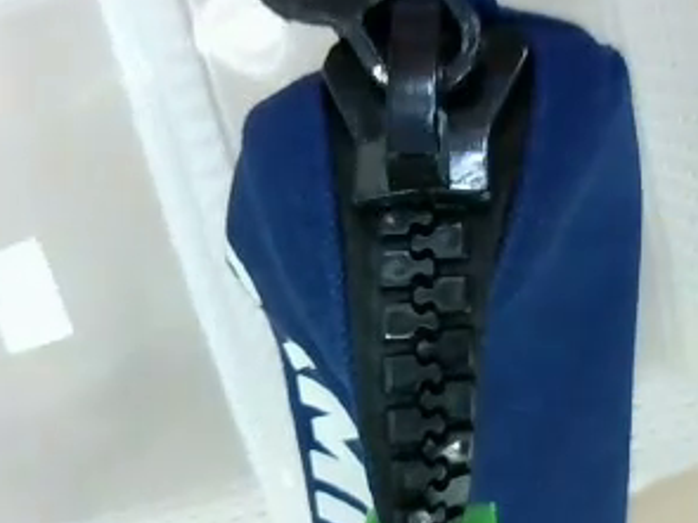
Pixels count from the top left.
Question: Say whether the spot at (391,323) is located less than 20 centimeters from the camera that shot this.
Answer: yes

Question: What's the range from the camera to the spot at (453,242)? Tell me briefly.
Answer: Maybe 11.5 centimeters.

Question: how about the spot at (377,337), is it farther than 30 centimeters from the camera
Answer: no

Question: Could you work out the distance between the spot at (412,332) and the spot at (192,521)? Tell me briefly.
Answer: Roughly 32.8 centimeters.

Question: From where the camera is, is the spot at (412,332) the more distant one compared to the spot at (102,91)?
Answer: no

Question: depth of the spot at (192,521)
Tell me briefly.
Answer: It's about 40.9 centimeters away.

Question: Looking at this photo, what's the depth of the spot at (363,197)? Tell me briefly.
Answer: Approximately 11.7 centimeters.

